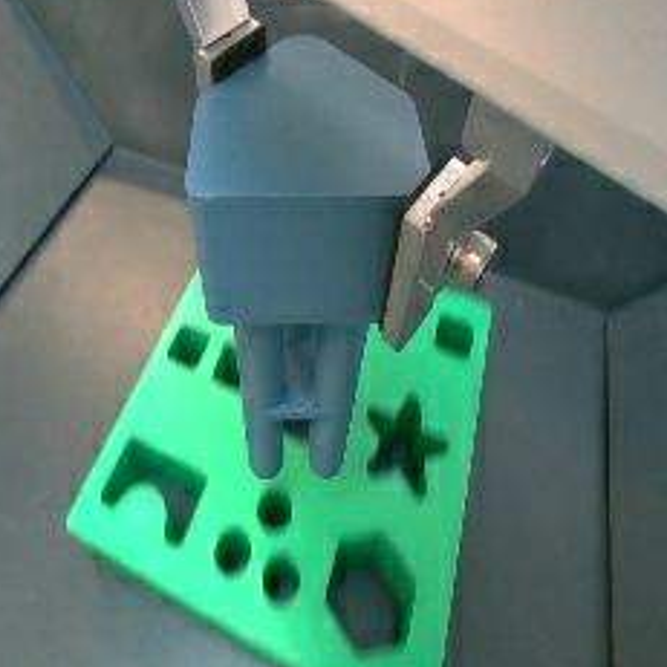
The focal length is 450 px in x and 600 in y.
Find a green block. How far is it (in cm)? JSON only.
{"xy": [220, 544], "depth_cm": 27.5}
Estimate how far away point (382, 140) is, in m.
0.13
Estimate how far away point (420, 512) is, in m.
0.28
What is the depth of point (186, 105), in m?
0.47
